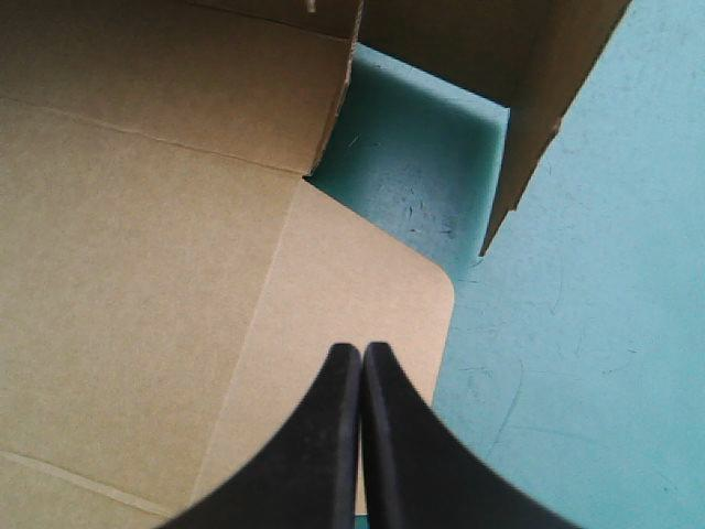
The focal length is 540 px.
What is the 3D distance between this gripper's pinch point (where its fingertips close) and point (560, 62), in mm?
157

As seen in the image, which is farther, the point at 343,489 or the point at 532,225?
the point at 532,225

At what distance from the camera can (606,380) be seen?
0.271 meters

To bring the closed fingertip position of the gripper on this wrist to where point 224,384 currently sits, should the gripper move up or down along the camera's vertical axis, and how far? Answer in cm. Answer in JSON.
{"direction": "down", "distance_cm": 3.8}

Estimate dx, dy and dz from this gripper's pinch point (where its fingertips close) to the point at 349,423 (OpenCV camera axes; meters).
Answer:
(-0.002, -0.003, -0.036)

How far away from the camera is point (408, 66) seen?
0.341 m

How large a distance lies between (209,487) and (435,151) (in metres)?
0.211

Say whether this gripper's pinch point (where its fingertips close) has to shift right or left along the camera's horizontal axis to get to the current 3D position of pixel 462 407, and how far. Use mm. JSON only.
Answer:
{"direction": "right", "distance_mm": 53}

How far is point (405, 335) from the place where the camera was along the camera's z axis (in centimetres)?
27.6

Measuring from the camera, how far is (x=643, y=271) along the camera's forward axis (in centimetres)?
29.2

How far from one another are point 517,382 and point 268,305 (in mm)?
131

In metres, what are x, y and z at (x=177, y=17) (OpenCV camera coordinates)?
(-0.108, -0.138, 0.341)

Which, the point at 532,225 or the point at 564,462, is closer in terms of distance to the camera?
the point at 564,462

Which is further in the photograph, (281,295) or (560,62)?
(281,295)

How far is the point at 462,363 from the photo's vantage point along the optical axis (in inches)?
10.79

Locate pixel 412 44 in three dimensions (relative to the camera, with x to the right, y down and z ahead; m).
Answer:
(0.034, -0.108, 0.303)

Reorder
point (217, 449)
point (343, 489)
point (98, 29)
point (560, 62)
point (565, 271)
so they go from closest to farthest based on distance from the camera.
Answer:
1. point (343, 489)
2. point (560, 62)
3. point (217, 449)
4. point (565, 271)
5. point (98, 29)

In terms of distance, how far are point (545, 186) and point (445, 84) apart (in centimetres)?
8.8

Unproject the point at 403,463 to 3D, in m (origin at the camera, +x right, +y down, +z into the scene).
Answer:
(0.007, 0.030, 0.074)

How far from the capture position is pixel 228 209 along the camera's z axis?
299mm

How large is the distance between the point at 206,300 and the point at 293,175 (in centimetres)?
8.3

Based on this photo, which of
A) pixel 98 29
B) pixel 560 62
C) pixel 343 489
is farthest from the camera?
pixel 98 29

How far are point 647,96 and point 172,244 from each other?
290 mm

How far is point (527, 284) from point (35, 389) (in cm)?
25.0

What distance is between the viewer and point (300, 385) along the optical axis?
263mm

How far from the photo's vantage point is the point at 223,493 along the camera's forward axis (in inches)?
2.63

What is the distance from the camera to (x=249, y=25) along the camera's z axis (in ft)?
1.109
